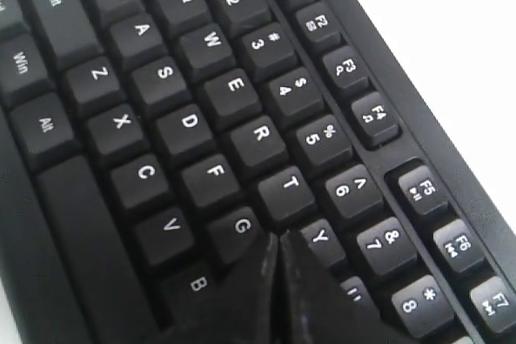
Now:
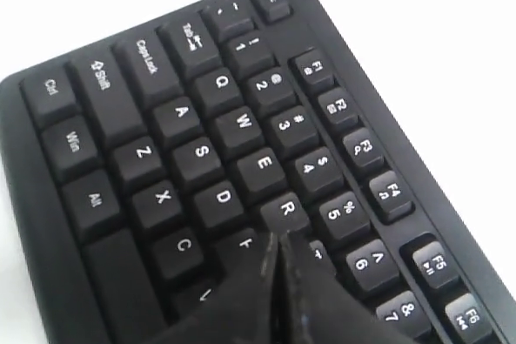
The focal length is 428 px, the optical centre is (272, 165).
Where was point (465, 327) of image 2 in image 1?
[454, 255]
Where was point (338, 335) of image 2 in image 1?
on the gripper
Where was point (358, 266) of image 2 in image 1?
[339, 192]
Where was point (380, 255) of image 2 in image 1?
[363, 181]
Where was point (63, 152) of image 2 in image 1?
[9, 74]
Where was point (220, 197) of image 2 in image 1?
[186, 121]
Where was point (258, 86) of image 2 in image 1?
[229, 1]
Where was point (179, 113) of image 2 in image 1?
[139, 31]
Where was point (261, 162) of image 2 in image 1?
[232, 83]
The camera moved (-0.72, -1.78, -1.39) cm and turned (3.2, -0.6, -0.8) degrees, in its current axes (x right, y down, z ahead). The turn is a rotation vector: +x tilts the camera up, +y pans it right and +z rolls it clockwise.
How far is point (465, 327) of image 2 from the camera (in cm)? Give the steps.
Same point in image 1: (454, 255)
Lens distortion: small
Corrected for the turn = (454, 255) rotated by (-3.2, 0.6, 0.8) degrees = (460, 283)
Shift in y = 283 − 327 = -44 px
Pixels from centre = 283 − 165 = 118 px
Depth = (focal length × move down − pixels from centre × move ahead) ÷ shift = (428 × (-1.78) − 118 × (-1.39)) ÷ (-44) = (-761.84 − (-164.02)) ÷ (-44) = -597.82 ÷ (-44) = 13.6 cm
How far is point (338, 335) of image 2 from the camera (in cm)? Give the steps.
Same point in image 1: it moves with the camera, so can't triangulate
Depth by eye ≈ 6.5 cm
